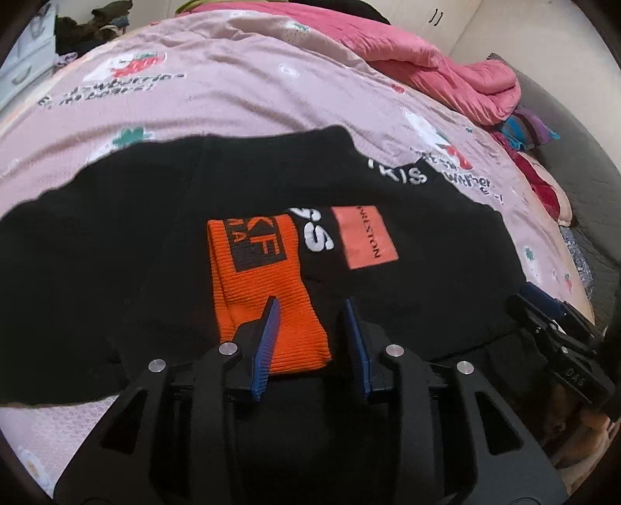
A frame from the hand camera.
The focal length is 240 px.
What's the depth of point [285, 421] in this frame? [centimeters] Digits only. 8.7
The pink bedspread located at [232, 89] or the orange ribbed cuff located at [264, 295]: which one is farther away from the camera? pink bedspread
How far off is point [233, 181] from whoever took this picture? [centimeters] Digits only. 14.2
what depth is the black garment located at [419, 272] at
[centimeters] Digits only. 16.2
